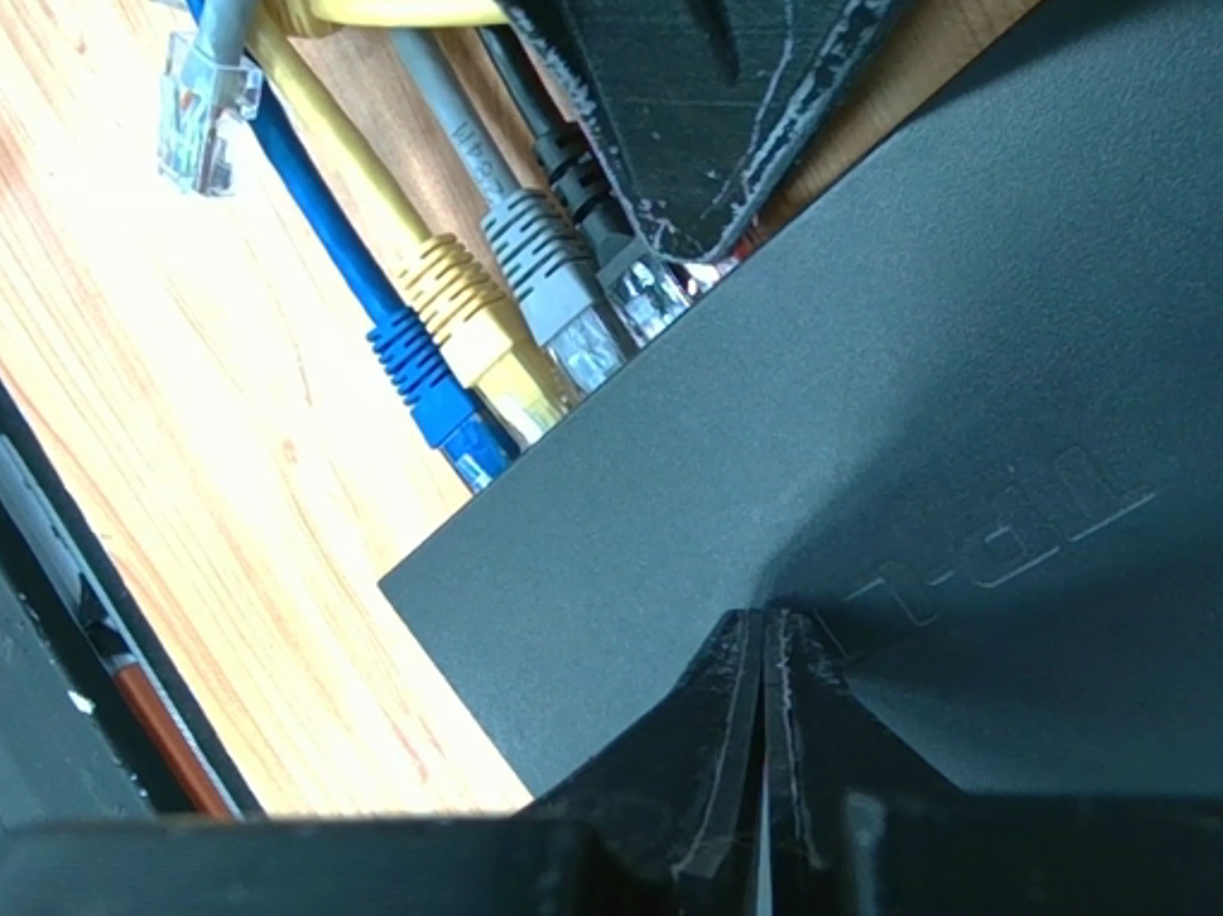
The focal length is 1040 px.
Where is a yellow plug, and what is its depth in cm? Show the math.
Location: (464, 305)
Endpoints: (448, 365), (519, 312)
Apparent size = sqrt((519 - 448)^2 + (365 - 312)^2) = 89 px
True size ≈ 1.4 cm
Depth = focal length * true size / apparent size = 1040 * 1.4 / 89 = 16.4 cm
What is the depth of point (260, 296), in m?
0.205
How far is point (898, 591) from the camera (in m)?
0.144
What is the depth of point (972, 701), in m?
0.146
